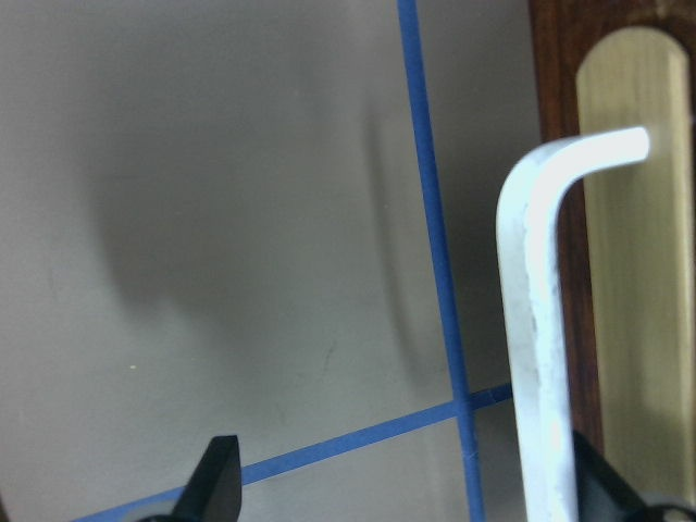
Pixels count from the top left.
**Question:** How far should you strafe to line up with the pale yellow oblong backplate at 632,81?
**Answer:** Estimate: 5.7 cm right.

